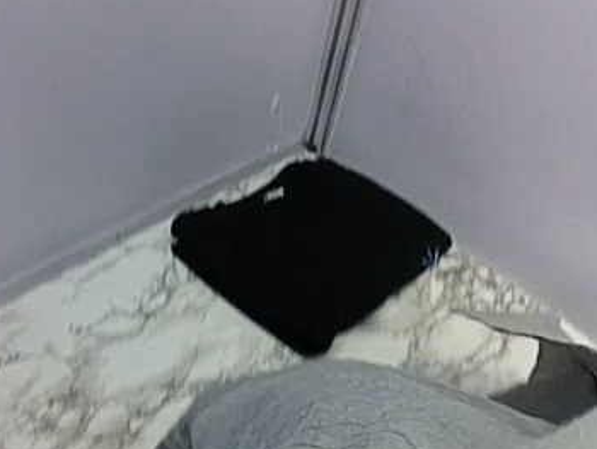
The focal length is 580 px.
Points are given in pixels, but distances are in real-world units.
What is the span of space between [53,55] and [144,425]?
353 mm

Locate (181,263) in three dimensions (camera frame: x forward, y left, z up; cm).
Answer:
(66.0, 13.6, -4.5)

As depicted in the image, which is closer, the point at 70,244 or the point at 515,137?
the point at 70,244

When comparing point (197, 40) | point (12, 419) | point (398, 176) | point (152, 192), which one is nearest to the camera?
point (12, 419)

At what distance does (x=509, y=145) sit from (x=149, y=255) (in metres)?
0.484

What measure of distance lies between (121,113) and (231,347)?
0.908 feet

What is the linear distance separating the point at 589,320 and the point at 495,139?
286 millimetres

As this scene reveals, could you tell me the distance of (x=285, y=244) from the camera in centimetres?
68.7

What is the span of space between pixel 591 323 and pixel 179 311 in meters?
0.555

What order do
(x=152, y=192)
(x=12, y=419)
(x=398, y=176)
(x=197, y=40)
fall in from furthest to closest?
(x=398, y=176)
(x=152, y=192)
(x=197, y=40)
(x=12, y=419)

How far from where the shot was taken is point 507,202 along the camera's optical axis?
764 mm

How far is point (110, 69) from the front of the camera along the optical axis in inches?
21.74

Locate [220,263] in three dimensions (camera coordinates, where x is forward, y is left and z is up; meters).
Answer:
(0.643, 0.087, -0.044)

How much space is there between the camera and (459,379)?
0.601m

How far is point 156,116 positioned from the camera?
0.643m

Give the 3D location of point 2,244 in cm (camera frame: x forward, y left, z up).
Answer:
(55.7, 31.5, -2.1)

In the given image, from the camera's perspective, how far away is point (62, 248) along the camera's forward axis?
2.066 feet

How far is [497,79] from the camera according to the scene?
705mm

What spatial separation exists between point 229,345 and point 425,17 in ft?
1.633

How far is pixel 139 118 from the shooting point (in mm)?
623

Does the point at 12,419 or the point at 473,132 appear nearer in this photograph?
the point at 12,419

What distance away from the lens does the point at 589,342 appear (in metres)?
0.738

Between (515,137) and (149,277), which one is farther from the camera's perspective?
(515,137)
